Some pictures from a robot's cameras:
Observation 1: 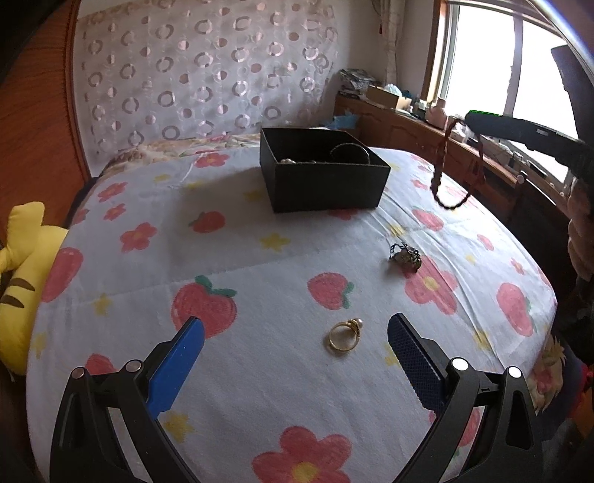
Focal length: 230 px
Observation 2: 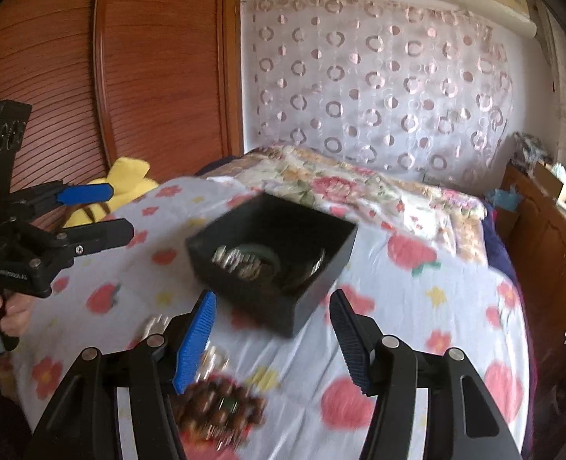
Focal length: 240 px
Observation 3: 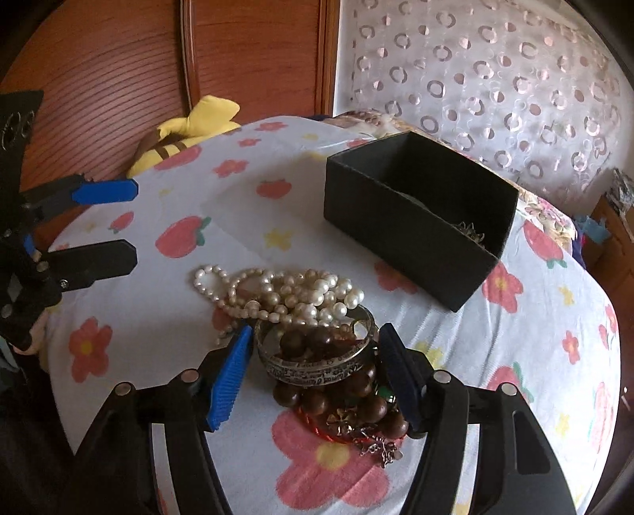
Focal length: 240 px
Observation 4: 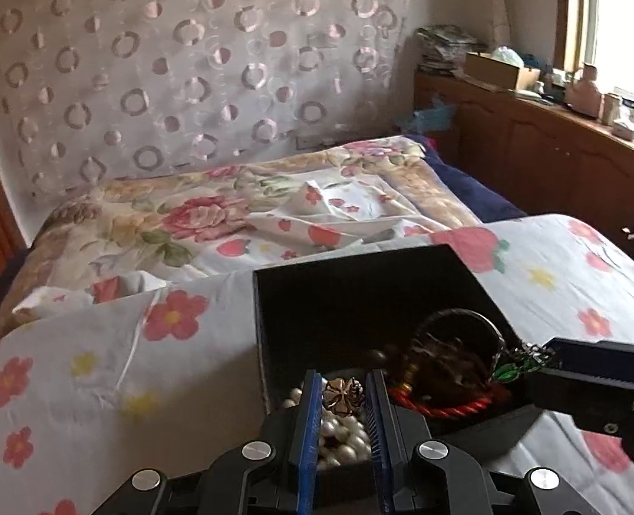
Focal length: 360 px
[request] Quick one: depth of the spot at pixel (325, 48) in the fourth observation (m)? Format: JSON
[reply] {"answer_m": 1.698}
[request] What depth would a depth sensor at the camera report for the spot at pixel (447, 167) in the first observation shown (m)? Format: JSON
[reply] {"answer_m": 1.103}
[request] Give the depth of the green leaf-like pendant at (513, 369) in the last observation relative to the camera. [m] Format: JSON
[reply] {"answer_m": 0.128}
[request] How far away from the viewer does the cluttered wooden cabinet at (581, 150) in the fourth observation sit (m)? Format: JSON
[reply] {"answer_m": 1.043}
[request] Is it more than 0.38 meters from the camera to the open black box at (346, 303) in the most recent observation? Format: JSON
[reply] {"answer": false}
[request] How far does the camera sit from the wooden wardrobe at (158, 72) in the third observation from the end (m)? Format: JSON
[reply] {"answer_m": 0.719}
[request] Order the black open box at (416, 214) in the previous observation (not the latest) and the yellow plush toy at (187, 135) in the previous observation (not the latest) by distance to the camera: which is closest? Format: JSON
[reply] {"answer": "black open box"}
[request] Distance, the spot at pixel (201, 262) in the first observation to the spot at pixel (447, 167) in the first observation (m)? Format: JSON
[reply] {"answer_m": 1.461}
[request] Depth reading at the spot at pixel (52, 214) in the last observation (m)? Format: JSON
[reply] {"answer_m": 1.009}
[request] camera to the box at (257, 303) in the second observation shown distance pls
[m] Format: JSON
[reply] {"answer_m": 0.182}
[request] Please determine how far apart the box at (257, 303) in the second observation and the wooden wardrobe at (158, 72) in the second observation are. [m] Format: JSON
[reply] {"answer_m": 1.016}
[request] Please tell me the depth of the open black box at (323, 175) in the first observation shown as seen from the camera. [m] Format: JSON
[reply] {"answer_m": 0.206}
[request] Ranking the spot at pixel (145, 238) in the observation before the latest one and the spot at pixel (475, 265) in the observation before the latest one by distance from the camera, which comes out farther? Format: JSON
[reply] {"answer": "spot at pixel (145, 238) in the observation before the latest one"}
